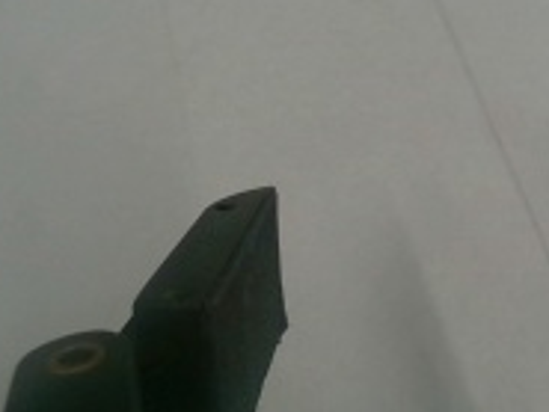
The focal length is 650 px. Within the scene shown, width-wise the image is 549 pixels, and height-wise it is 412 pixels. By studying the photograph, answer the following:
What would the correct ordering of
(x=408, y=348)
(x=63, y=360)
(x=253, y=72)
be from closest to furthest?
(x=63, y=360) → (x=408, y=348) → (x=253, y=72)

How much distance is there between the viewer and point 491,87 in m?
0.202

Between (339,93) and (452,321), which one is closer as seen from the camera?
(452,321)

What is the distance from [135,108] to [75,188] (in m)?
0.031

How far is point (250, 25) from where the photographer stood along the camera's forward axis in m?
0.223

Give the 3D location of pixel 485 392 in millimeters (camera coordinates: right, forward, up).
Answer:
(54, 160, -48)

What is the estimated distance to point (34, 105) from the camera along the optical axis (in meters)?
0.216

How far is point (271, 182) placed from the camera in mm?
194

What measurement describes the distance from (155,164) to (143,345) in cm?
13.2

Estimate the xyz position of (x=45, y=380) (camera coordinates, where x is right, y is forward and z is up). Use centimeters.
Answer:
(-2.2, 6.9, -1.7)

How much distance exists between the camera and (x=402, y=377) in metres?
0.165

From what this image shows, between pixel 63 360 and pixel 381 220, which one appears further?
pixel 381 220

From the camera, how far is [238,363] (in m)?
0.082

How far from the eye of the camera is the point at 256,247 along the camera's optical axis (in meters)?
0.090

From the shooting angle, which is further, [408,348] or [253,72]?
[253,72]

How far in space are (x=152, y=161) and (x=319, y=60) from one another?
0.062 m

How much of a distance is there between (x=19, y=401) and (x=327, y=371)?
0.111 m

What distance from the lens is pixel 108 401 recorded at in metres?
0.065

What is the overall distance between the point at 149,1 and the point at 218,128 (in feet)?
0.196

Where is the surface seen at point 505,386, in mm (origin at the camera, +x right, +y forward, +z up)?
(60, 160, -47)

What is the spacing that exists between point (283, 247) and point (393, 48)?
7.9 cm

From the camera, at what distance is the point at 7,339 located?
0.182 m

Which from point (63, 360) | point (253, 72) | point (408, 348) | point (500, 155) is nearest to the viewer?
point (63, 360)
